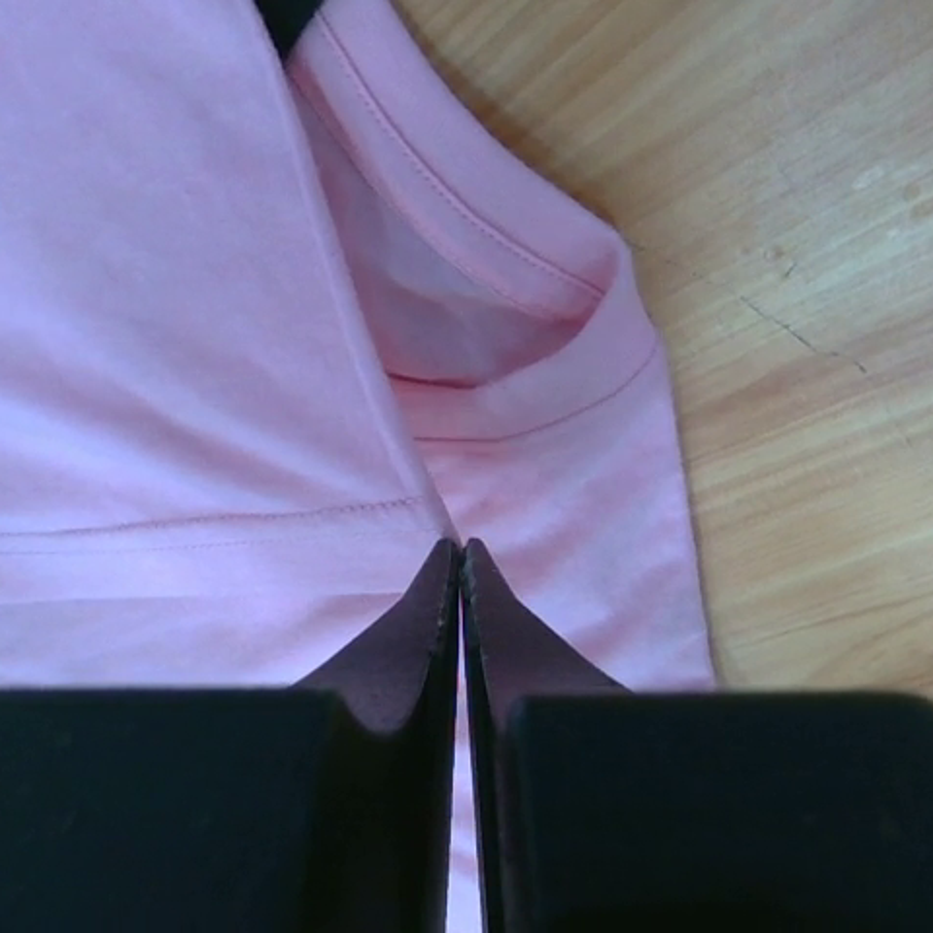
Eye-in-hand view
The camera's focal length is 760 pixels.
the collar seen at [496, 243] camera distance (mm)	149
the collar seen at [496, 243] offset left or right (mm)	right by 7
